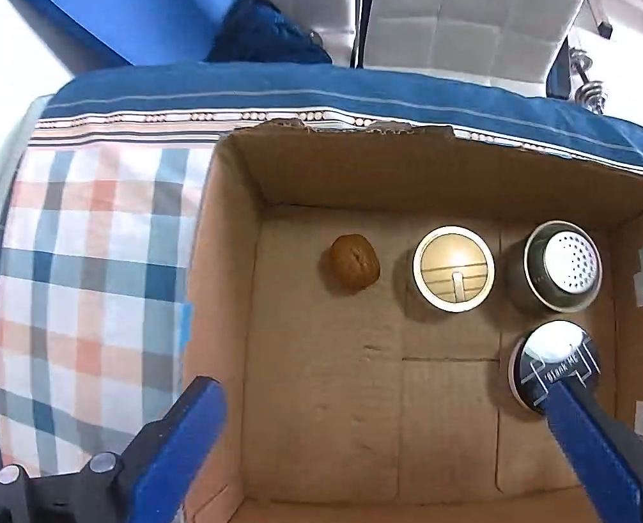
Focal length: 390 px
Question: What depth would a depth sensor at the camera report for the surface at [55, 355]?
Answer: 30.6 centimetres

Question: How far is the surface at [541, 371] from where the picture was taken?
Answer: 25.3 centimetres

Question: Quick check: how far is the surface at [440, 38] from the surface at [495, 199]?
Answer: 53.5 centimetres

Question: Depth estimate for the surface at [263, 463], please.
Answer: 27.5 centimetres

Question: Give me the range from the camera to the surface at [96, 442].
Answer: 28.7 centimetres

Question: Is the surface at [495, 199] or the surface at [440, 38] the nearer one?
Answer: the surface at [495, 199]

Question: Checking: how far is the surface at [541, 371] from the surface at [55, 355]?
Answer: 42.4 centimetres

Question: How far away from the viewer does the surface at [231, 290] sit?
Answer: 26.0 centimetres

